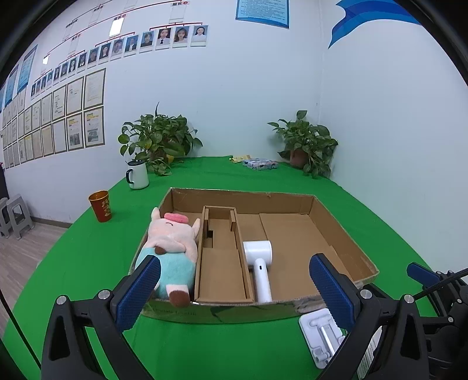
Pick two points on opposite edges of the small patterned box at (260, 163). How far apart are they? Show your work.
True span ≈ 22.5 cm
Edges: (242, 163), (278, 163)
Apparent span = 278 - 242 = 36 px
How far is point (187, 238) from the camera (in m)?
0.28
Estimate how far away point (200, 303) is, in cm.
20.4
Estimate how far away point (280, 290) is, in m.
0.30
